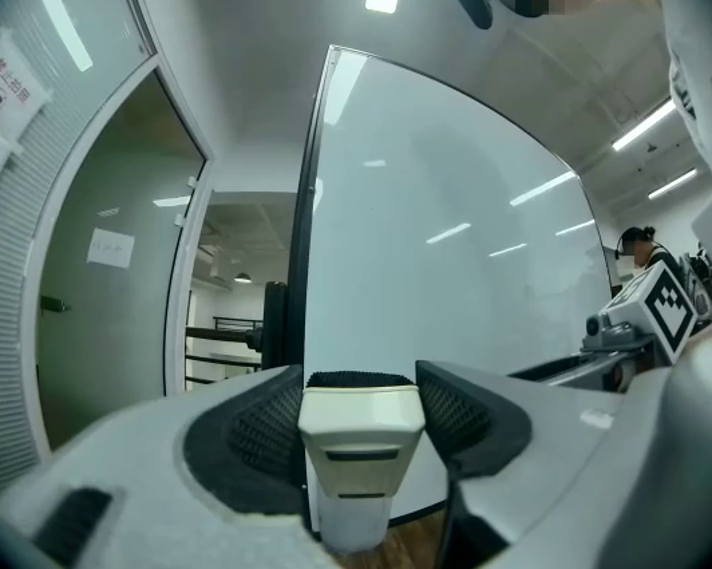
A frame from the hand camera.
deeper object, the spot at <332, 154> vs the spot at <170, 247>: spot at <170, 247>
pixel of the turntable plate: no turntable plate in view
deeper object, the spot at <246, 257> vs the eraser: spot at <246, 257>
